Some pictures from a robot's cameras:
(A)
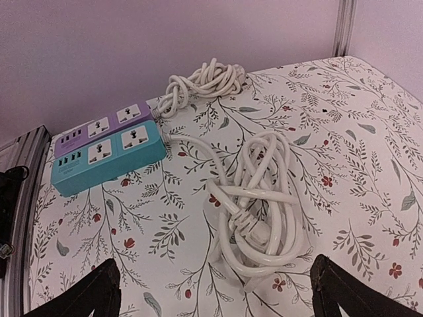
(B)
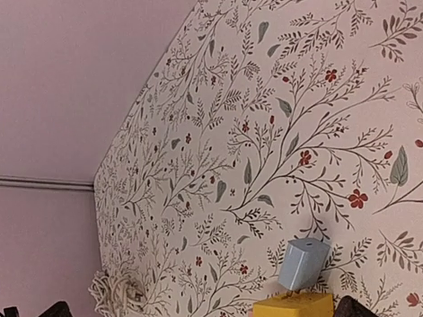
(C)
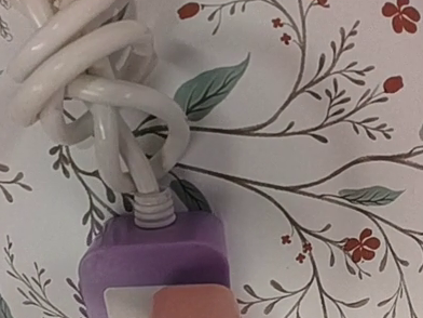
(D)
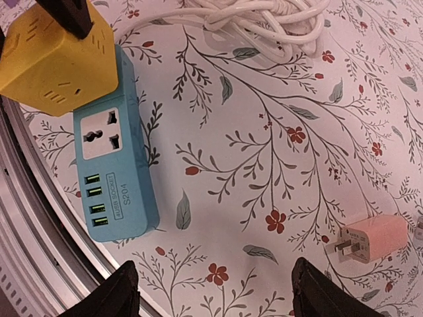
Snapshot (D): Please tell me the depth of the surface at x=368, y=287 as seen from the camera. 15.6 centimetres
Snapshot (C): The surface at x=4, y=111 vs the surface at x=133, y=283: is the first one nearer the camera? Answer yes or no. no
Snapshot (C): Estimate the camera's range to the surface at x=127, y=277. 10.7 centimetres
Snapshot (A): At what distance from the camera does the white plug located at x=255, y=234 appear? 15.5 centimetres
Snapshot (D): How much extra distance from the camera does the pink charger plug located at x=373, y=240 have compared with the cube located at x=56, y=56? 4.1 centimetres
